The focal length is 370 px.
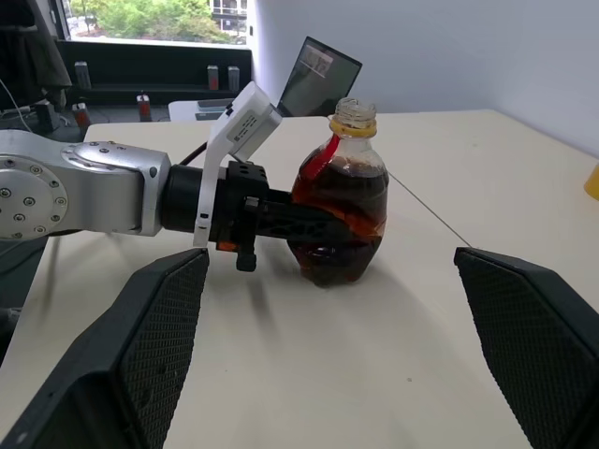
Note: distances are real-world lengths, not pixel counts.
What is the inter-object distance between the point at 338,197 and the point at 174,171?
0.12 metres

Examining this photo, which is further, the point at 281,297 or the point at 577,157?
the point at 577,157

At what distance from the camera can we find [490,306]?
8.6cm

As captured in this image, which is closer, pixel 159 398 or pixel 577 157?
pixel 159 398

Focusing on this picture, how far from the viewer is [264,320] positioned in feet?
0.89

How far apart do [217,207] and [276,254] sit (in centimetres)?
9.9

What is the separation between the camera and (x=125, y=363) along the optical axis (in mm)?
58

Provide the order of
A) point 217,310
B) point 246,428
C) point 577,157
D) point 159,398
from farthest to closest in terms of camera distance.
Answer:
point 577,157 > point 217,310 > point 246,428 > point 159,398

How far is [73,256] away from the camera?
1.024 ft

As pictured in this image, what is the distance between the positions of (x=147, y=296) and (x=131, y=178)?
18.7cm

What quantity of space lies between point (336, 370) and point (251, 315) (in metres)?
0.07

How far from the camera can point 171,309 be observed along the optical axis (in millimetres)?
77

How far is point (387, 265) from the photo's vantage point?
335 millimetres

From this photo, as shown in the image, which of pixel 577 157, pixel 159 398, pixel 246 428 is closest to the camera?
pixel 159 398

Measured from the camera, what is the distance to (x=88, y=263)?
306mm

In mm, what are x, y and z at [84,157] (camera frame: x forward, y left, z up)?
(230, 131, 42)

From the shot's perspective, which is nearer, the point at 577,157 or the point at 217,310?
the point at 217,310

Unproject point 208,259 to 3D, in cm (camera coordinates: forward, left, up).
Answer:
(10.5, 2.4, -1.0)

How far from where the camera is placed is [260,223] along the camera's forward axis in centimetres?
26.2

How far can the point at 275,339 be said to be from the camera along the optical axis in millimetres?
259

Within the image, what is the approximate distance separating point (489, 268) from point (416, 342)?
0.20m

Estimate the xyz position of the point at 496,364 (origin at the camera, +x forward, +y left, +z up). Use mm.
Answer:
(84, -46, -32)

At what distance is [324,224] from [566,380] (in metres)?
0.21
